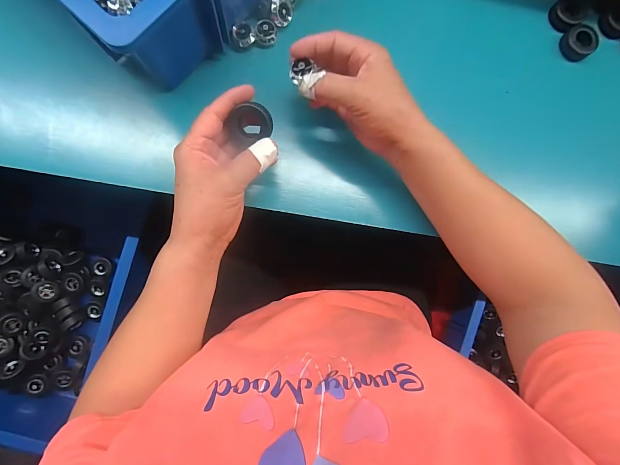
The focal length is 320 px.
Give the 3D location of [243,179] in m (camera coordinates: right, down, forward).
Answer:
(-0.054, -0.043, 0.263)

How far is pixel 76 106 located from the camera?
344 millimetres

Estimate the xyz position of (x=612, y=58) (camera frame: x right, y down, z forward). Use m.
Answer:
(0.393, -0.225, 0.427)

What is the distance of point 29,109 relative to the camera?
34.0 cm

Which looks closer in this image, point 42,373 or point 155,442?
point 155,442

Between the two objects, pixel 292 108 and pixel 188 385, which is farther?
pixel 292 108

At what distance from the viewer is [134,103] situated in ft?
1.144

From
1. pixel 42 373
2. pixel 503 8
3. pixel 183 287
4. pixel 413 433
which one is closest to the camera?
pixel 413 433

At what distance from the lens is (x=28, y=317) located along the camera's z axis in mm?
503

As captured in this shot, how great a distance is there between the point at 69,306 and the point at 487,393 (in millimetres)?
596

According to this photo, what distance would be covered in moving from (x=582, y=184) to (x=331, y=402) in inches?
19.79

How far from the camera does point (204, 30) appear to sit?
1.046 feet

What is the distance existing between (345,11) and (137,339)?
574mm

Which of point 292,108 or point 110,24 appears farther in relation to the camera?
point 292,108

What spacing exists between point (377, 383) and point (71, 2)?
1.160 ft

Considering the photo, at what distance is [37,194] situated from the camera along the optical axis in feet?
1.714

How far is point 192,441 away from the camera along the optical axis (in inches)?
7.35

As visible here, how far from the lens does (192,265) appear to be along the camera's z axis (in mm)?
266

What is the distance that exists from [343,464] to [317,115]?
13.45 inches

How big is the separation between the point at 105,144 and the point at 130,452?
291mm

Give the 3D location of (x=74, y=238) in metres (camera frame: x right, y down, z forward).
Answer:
(-0.406, 0.011, 0.552)

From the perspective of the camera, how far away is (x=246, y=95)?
285 millimetres

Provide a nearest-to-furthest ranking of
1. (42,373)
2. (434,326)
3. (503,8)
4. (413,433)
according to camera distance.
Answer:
(413,433) < (503,8) < (42,373) < (434,326)
